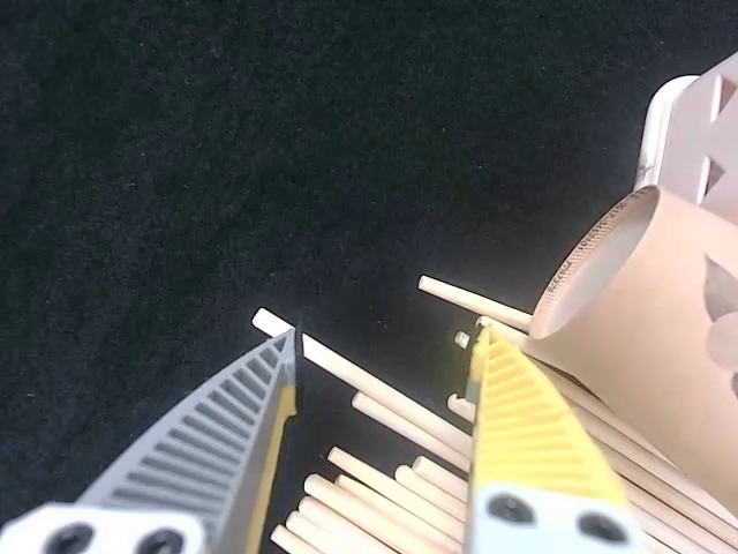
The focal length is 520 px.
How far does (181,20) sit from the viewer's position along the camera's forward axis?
170 mm

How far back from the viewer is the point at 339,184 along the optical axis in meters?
0.171

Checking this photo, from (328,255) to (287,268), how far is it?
0.013 metres

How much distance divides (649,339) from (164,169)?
5.64 inches

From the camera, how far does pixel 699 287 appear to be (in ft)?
0.393

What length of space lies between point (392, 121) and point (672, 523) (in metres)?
0.155

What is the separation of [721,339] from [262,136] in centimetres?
13.7

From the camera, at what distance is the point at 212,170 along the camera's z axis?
0.544 ft

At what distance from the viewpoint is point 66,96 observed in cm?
16.3

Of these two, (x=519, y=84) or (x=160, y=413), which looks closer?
(x=160, y=413)

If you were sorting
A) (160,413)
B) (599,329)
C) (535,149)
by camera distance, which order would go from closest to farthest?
(599,329) → (160,413) → (535,149)

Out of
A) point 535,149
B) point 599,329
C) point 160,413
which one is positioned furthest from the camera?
point 535,149

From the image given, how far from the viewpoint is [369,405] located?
16.3 centimetres

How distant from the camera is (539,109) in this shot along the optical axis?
18.2cm

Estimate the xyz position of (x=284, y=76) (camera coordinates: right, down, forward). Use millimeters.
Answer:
(-24, -63, 172)

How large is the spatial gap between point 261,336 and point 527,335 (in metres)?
0.085

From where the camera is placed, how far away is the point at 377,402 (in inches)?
6.44

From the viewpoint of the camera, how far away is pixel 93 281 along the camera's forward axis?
158mm

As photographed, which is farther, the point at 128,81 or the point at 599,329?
the point at 128,81

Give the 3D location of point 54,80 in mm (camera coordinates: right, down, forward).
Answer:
(-93, -59, 163)

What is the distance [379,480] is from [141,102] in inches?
5.45

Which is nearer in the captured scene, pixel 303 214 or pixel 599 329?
pixel 599 329

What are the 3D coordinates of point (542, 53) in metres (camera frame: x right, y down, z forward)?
(0.065, -0.076, 0.185)
